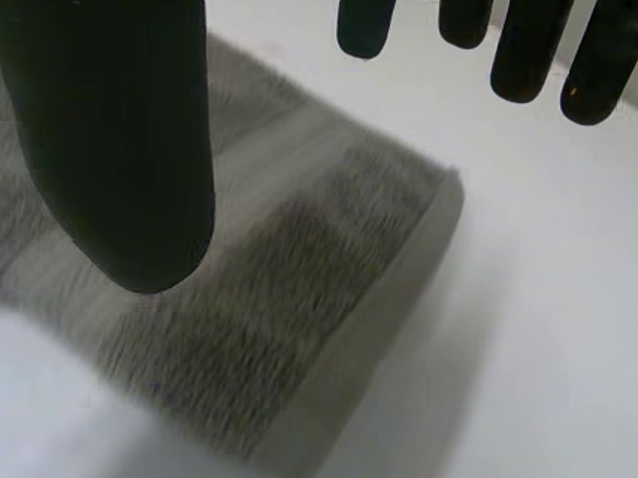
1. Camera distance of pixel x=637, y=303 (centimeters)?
34.6 cm
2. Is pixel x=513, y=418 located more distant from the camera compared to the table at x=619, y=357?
no
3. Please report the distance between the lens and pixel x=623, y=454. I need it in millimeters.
273 mm
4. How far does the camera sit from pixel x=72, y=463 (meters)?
0.196 m
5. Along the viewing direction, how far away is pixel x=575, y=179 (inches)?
16.5 in
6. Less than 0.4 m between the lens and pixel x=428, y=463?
yes
